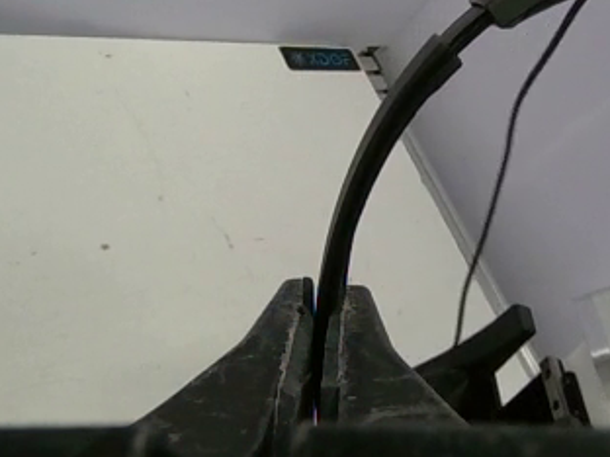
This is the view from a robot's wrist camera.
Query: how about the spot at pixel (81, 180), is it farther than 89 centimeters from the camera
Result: nope
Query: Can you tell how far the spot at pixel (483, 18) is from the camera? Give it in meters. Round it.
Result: approx. 0.11 meters
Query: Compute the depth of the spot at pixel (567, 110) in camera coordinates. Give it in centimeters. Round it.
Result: approx. 79 centimeters
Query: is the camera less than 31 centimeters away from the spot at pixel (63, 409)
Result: nope
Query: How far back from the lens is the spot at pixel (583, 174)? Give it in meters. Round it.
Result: approx. 0.79 meters
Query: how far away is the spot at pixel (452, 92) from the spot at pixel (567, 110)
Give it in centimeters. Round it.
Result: approx. 16 centimeters
